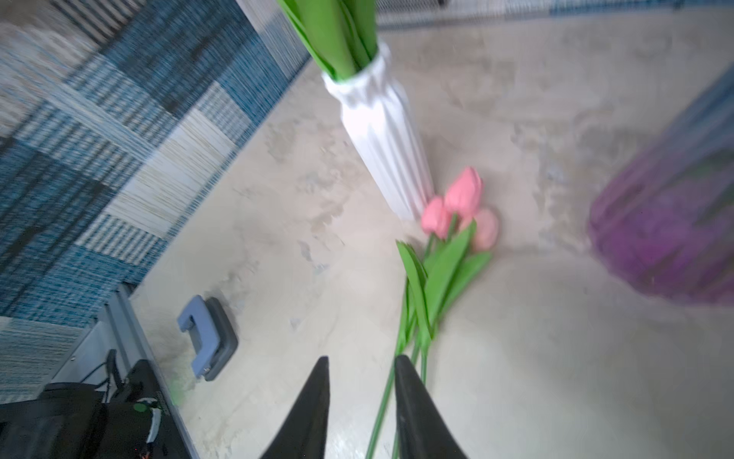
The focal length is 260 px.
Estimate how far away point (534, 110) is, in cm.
32.7
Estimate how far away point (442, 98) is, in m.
0.401
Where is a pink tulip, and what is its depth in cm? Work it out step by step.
Pixel: (437, 217)
Endpoints: (432, 232), (443, 200)
Size in pixels = sqrt((443 - 432)**2 + (232 - 200)**2) = 34 px
Real size ~ 3.6 cm
Distance from the camera = focal length * real size / size in pixels = 260 * 3.6 / 34 = 27.5 cm
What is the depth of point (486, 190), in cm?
30.6
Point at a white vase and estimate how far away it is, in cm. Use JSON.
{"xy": [378, 121], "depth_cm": 20.6}
